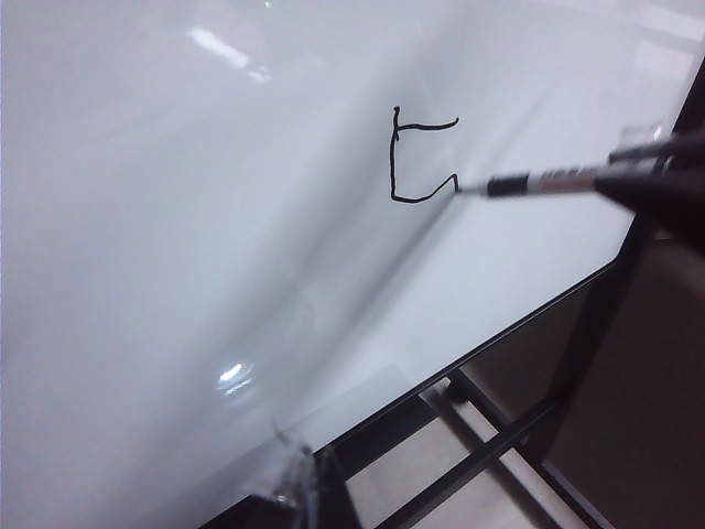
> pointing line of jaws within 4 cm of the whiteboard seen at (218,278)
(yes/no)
No
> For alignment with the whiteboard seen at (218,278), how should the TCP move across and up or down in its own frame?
Left 7.0 cm, down 5.9 cm
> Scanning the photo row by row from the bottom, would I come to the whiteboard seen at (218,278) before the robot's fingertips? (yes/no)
No
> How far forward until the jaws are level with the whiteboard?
16.9 cm
